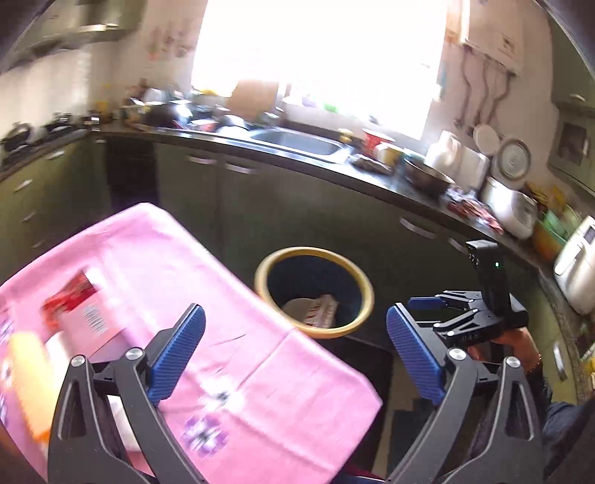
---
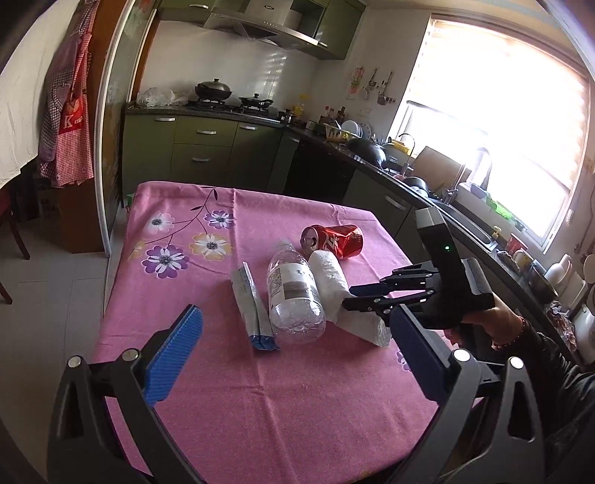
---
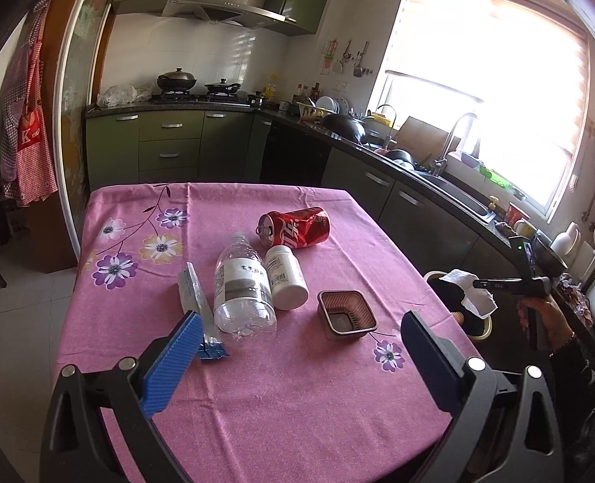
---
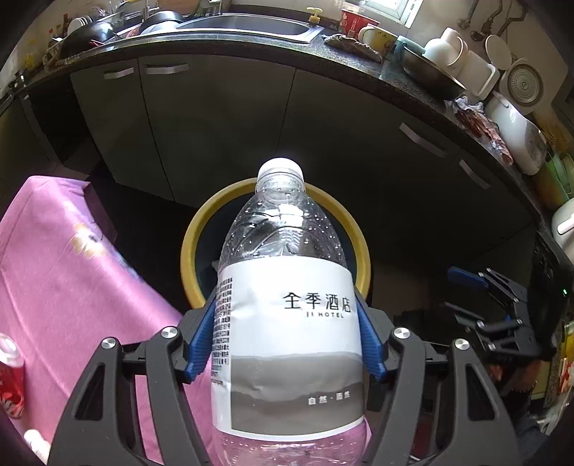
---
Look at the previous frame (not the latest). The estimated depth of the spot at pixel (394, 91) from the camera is 1362 mm.
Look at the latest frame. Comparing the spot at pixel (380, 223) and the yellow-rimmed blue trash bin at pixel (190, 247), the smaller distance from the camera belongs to the yellow-rimmed blue trash bin at pixel (190, 247).
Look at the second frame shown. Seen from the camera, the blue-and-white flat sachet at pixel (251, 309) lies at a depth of 256 mm.
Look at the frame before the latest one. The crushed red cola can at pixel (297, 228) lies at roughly 366 mm from the camera.
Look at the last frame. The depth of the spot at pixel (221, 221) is 286 mm.
